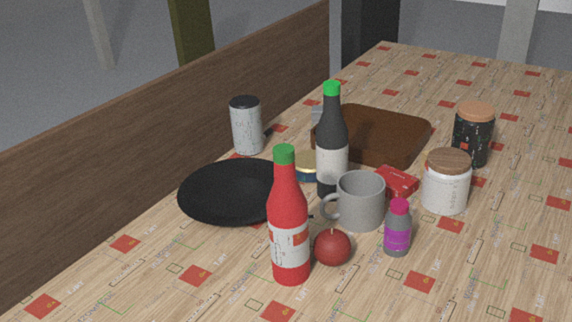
[INFO] the bottle at column 331, row 142 distance from lens: 34.7 inches
[INFO] the plate at column 228, row 191 vs the mug at column 354, row 207 nearer: the mug
[INFO] depth order the point at column 407, row 124 vs the point at column 428, row 174 - farther: the point at column 407, row 124
[INFO] camera proximity the point at column 215, row 155 vs the point at column 426, row 215: the point at column 426, row 215
[INFO] distant one of the point at column 283, row 37, the jar at column 474, row 131: the point at column 283, row 37
